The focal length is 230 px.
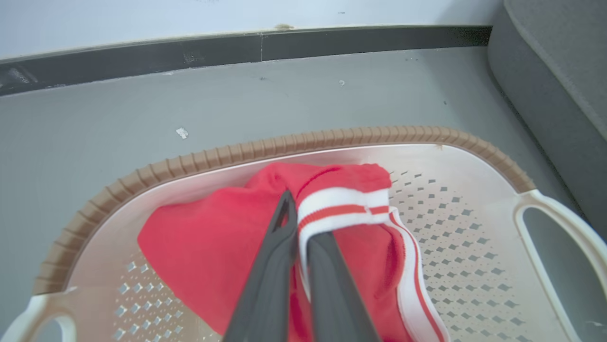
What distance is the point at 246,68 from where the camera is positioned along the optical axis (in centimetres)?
37.9

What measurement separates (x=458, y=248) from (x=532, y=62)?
29.5 centimetres

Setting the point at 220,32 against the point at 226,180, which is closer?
the point at 226,180

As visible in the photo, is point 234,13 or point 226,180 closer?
point 226,180

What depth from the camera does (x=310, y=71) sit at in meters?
0.399

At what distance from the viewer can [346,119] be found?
37.0 cm

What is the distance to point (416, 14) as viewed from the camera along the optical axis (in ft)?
1.305

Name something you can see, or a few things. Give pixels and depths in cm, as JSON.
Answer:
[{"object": "dark skirting strip", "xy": [142, 52], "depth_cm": 31.9}]

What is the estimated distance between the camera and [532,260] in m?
0.144

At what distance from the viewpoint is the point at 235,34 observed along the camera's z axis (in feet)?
1.113

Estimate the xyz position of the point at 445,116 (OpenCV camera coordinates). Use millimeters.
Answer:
(246, -87, 402)

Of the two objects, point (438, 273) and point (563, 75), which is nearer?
point (438, 273)

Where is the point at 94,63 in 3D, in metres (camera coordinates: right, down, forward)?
(-0.288, -0.141, 0.308)

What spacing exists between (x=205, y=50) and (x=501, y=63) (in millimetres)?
447

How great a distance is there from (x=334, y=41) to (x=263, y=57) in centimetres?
12.5

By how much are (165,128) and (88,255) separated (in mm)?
231

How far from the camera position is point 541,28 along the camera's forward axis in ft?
0.914

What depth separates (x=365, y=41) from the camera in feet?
1.372
